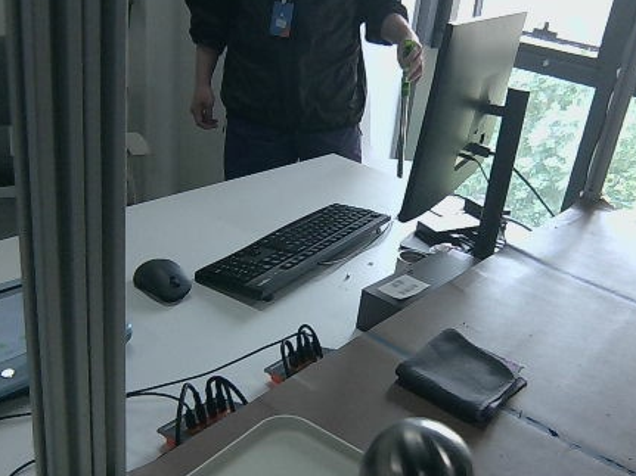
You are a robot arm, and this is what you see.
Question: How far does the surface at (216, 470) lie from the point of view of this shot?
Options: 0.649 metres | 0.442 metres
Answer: 0.649 metres

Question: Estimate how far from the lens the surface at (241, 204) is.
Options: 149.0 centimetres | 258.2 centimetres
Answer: 149.0 centimetres

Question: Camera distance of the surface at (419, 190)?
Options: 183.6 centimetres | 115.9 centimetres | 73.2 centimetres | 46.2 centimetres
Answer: 115.9 centimetres

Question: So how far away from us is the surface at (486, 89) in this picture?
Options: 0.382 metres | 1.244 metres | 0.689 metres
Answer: 1.244 metres

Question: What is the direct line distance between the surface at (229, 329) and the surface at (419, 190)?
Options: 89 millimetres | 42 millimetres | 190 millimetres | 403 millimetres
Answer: 403 millimetres

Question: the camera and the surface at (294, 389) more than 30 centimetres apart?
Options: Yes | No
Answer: Yes

